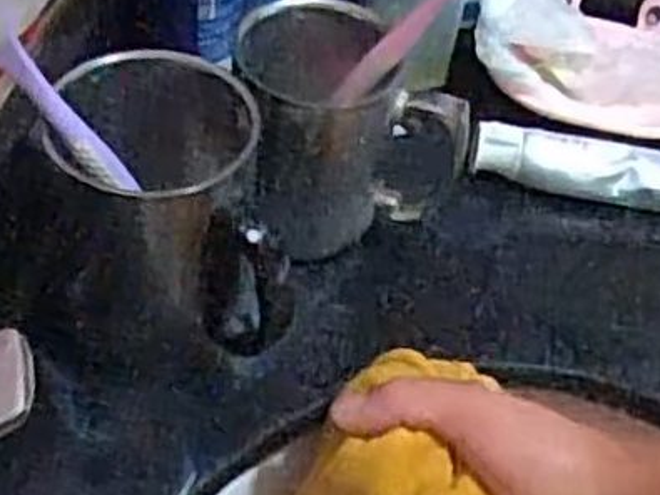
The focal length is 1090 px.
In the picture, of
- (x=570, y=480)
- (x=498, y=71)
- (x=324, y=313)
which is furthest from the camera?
(x=498, y=71)

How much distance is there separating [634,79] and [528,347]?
0.184 metres

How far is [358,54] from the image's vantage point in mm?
513

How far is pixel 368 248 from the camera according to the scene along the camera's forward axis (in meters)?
0.524

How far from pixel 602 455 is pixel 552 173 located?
8.45 inches

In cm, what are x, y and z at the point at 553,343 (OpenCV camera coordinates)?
(10.9, 4.7, 53.7)

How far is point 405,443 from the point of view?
0.420 meters

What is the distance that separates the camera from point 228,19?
56.1cm

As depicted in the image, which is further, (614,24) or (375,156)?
(614,24)

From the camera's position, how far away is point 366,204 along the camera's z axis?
52.2 centimetres

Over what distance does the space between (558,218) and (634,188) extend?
4.2 cm

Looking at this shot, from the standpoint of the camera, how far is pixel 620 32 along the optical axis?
65.1 cm

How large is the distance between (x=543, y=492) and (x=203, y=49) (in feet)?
0.952

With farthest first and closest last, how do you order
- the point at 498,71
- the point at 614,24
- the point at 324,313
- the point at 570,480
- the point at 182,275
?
the point at 614,24, the point at 498,71, the point at 324,313, the point at 182,275, the point at 570,480

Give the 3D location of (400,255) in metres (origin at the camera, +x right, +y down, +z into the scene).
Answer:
(0.034, 0.004, 0.529)

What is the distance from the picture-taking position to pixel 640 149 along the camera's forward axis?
0.584 meters

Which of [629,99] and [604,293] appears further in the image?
[629,99]

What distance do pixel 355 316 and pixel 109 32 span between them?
0.175 m

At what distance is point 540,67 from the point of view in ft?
2.014

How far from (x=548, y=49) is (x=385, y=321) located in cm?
19.8

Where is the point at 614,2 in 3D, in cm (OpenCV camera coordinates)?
(17.6, -15.2, 67.6)

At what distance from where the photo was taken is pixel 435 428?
16.48 inches

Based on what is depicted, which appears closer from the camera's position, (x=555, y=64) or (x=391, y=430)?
(x=391, y=430)
